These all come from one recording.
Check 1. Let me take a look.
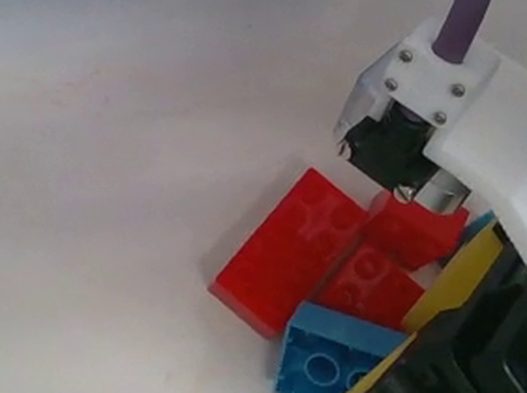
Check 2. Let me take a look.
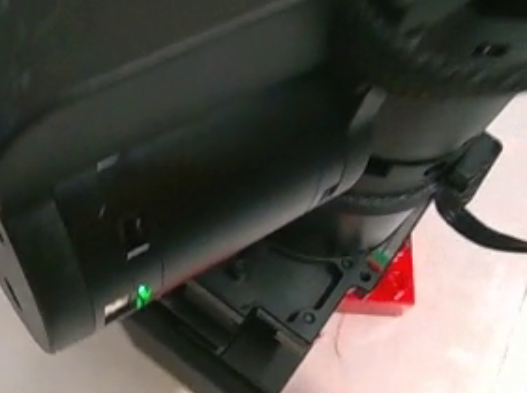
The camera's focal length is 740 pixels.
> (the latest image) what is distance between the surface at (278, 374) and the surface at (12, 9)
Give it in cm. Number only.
16.0
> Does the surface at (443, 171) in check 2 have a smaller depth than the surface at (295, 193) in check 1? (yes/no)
Yes.
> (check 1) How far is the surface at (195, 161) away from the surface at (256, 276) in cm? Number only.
5.9
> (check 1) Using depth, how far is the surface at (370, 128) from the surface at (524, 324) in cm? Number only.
6.0
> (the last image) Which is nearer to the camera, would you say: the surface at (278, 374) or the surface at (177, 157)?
surface at (177, 157)
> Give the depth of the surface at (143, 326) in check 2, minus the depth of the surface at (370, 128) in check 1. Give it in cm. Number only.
3.4
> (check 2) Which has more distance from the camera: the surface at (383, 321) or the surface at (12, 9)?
surface at (383, 321)
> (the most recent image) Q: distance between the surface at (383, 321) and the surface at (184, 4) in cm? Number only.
24.8
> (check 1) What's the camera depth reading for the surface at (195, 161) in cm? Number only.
31.5
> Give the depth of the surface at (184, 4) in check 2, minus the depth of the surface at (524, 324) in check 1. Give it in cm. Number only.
-9.8
